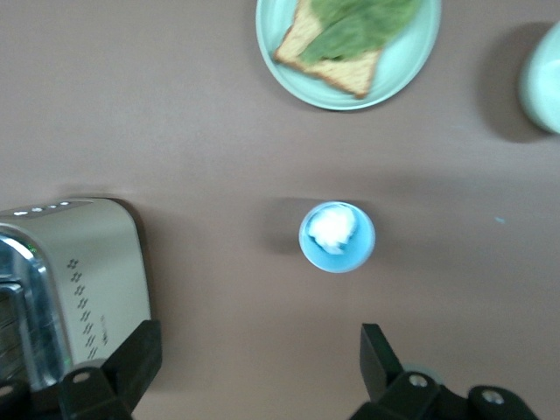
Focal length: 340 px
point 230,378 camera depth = 48.7 cm
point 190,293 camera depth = 46.6 cm
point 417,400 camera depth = 9.5 cm
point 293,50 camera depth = 37.9 cm
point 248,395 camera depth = 49.0 cm
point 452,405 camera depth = 10.0 cm
